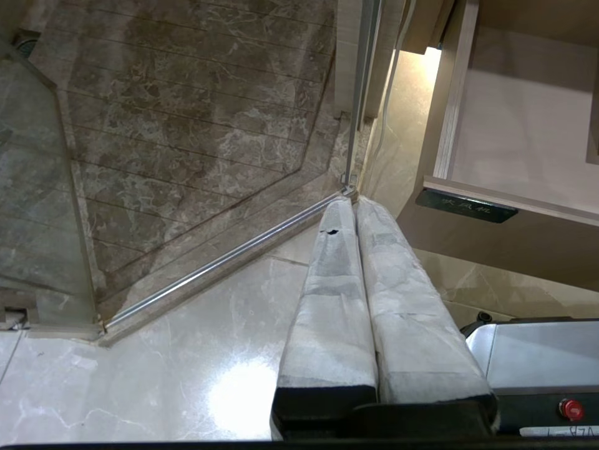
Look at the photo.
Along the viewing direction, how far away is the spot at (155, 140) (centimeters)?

91.5 cm

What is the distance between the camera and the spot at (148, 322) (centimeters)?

79.9 cm

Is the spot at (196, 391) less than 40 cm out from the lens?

No

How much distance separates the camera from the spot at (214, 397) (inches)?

30.6 in

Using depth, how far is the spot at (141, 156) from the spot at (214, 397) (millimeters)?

528 mm

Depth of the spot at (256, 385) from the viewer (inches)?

30.7 in

